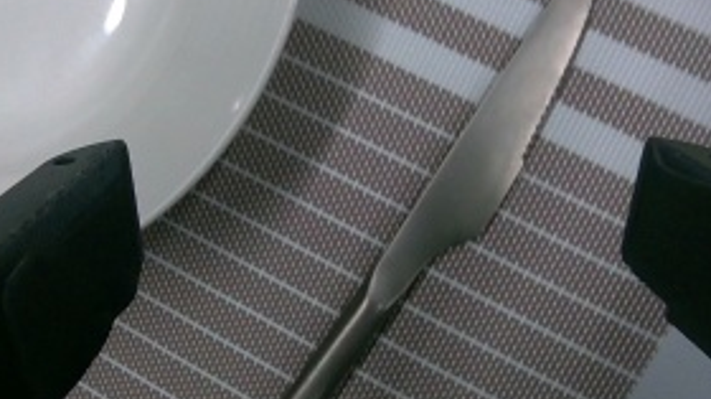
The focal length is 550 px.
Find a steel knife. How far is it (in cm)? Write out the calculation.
Location: (465, 189)
Endpoints: (414, 206), (465, 240)
Size in pixels = sqrt((465 - 414)**2 + (240 - 206)**2) = 61 px
Physical size ~ 1.8 cm
Distance = focal length * physical size / size in pixels = 550 * 1.8 / 61 = 16.2 cm
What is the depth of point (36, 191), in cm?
7.5
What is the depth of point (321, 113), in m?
0.173
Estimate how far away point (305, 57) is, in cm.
17.2
